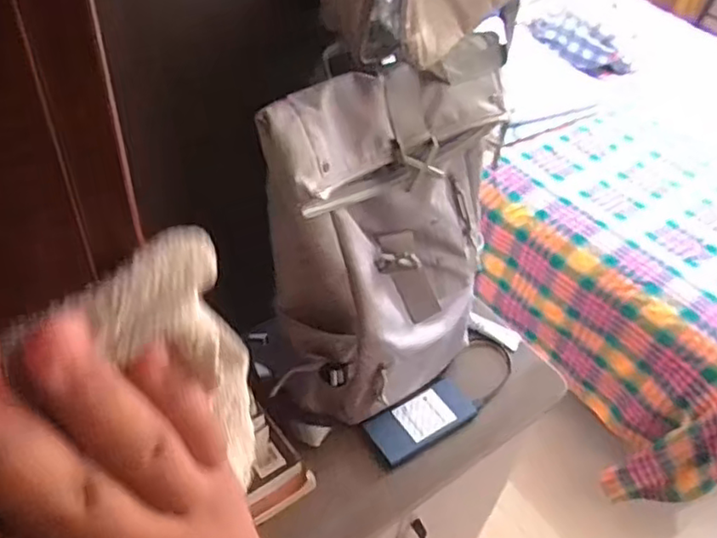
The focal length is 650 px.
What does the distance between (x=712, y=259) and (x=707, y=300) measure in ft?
0.531

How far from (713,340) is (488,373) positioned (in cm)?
87.7

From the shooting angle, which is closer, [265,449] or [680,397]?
[265,449]

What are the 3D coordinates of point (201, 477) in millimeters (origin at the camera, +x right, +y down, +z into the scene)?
(-53, 69, 217)

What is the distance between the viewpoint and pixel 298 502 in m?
0.841

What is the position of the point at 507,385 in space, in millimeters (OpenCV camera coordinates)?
(227, 177, 995)

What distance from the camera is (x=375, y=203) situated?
745mm

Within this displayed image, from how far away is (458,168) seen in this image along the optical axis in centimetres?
81.2

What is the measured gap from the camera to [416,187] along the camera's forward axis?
71.9 centimetres

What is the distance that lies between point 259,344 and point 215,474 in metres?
0.708

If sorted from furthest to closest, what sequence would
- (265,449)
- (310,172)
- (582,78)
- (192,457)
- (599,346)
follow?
(582,78) → (599,346) → (265,449) → (310,172) → (192,457)

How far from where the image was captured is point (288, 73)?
751mm

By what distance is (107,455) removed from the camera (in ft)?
0.574

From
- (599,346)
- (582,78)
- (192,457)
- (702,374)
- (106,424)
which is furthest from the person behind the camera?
(582,78)

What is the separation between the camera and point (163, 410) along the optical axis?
19.6 cm

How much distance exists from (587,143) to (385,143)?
1696 mm

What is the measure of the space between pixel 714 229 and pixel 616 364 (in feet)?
1.749

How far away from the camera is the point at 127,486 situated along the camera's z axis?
0.183 m

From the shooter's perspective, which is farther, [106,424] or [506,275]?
[506,275]

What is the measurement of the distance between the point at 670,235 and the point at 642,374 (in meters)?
0.427

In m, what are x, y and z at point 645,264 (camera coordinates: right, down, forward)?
(0.739, -0.012, 1.691)

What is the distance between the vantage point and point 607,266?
1741 mm

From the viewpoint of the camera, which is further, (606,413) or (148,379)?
(606,413)
